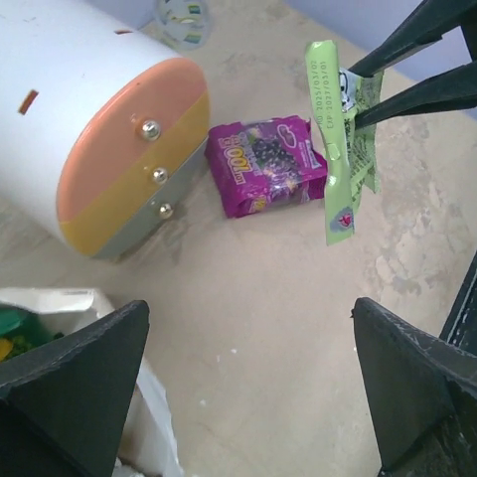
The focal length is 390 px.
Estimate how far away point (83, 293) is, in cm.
21.9
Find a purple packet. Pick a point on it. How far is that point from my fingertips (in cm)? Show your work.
Where the fingertips would meet: at (249, 307), depth ≈ 14.8 cm
Purple packet: at (264, 164), depth ≈ 54.7 cm
Forward = object depth - fingertip depth = 54.7 - 14.8 = 39.9 cm
Right of the fingertips ≈ -0.1 cm
Down from the fingertips ≈ -13.4 cm
Distance = √(forward² + right² + down²) = √(39.9² + (-0.1)² + (-13.4)²) = 42.1 cm
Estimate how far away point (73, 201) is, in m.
0.335
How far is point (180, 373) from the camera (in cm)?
47.8
